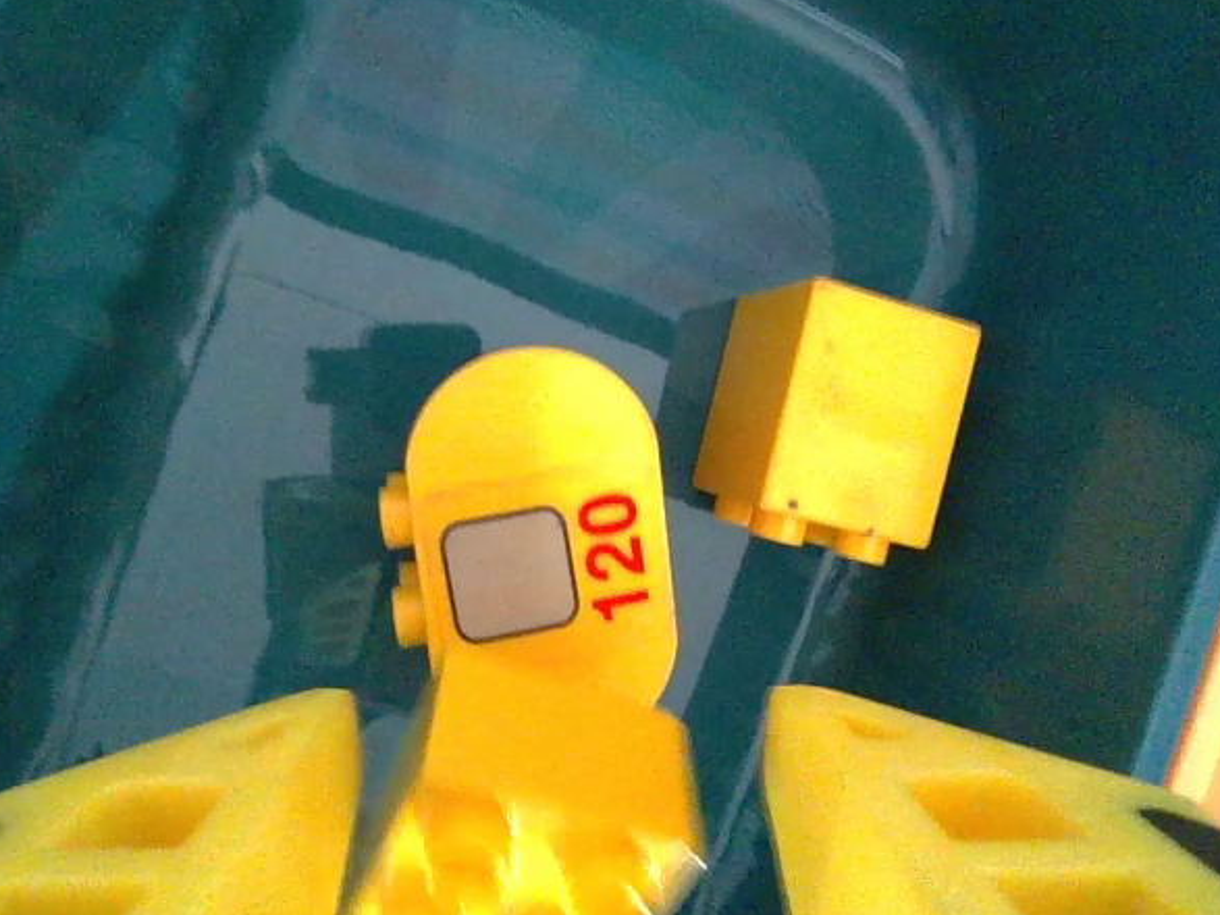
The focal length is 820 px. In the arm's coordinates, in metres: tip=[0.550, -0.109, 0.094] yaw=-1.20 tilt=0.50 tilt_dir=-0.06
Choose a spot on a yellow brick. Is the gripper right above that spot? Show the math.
Yellow brick: at (535, 545)
Going straight down, the gripper lands at: (560, 731)
Gap right in the picture ≈ 0.002 m
Gap up in the picture ≈ 0.017 m
Picture right, in the arm's axes = (cos(yaw), sin(yaw)) = (cos(-1.20), sin(-1.20)) = (0.362, -0.932)
Picture up, in the arm's axes = (-sin(yaw), cos(yaw)) = (0.932, 0.362)
Move = gap right × picture right + gap up × picture up = 0.002 × (0.362, -0.932) + 0.017 × (0.932, 0.362) = (0.017, 0.004) m
Target = tip + move = (0.550, -0.109) + (0.017, 0.004) = (0.567, -0.105) m
Distance to move = √(0.017² + 0.004²) = 0.017 m
Lined up (within 0.02 m)? 0.017 < 0.02, so yes
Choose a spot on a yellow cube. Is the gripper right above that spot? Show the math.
Yellow cube: at (836, 410)
Going straight down, the gripper lands at: (560, 731)
Gap right in the picture ≈ 0.053 m
Gap up in the picture ≈ 0.036 m
Picture right, in the arm's axes = (cos(yaw), sin(yaw)) = (cos(-1.20), sin(-1.20)) = (0.362, -0.932)
Picture up, in the arm's axes = (-sin(yaw), cos(yaw)) = (0.932, 0.362)
Move = gap right × picture right + gap up × picture up = 0.053 × (0.362, -0.932) + 0.036 × (0.932, 0.362) = (0.053, -0.036) m
Target = tip + move = (0.550, -0.109) + (0.053, -0.036) = (0.603, -0.145) m
Distance to move = √(0.053² + (-0.036)²) = 0.064 m
Lined up (within 0.02 m)? 0.064 ≥ 0.02, so no
